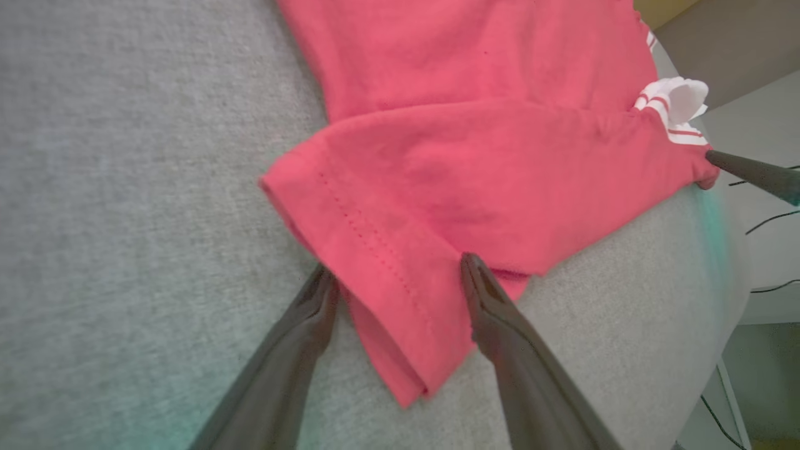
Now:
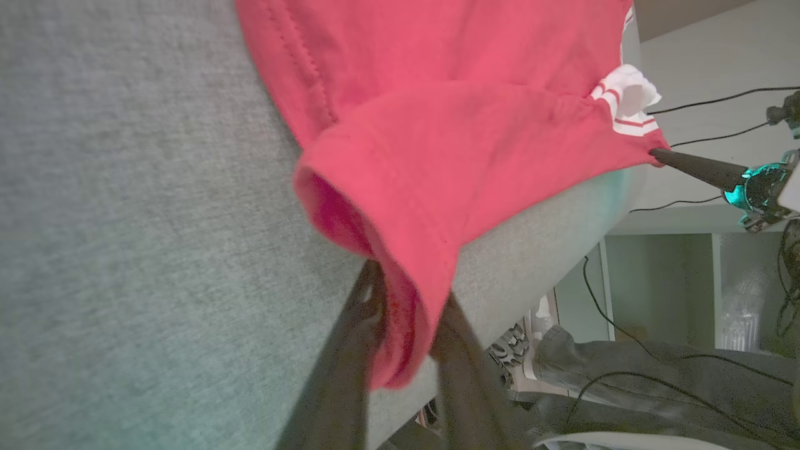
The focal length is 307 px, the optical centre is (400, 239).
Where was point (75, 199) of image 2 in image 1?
out of view
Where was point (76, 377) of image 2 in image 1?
out of view
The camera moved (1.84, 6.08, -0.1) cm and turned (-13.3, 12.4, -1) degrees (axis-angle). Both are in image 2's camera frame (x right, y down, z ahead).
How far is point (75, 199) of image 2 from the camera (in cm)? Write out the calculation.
Same point in image 1: out of view, so can't triangulate
Depth ≈ 7.7 cm
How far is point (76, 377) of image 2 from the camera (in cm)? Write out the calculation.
Same point in image 1: out of view, so can't triangulate
Depth ≈ 7.8 cm
